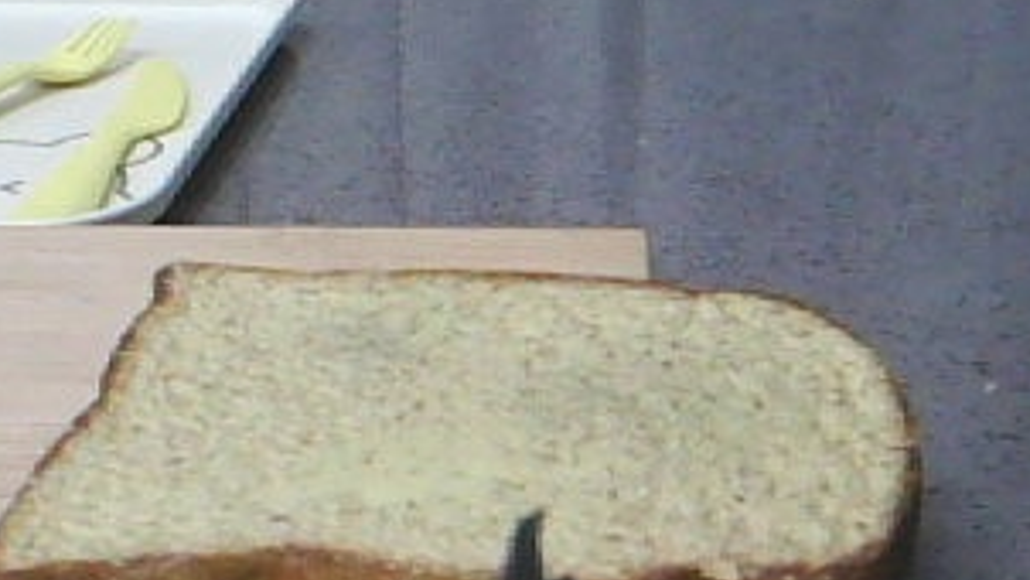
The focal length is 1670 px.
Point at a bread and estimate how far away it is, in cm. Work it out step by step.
Pixel: (472, 458)
Endpoints: (33, 471), (920, 480)
Apparent size = sqrt((920 - 33)^2 + (480 - 471)^2) = 887 px
True size ≈ 14.1 cm
Depth = focal length * true size / apparent size = 1670 * 14.1 / 887 = 26.5 cm
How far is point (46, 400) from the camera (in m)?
0.333
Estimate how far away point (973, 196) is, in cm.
47.4
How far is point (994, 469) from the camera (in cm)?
33.1
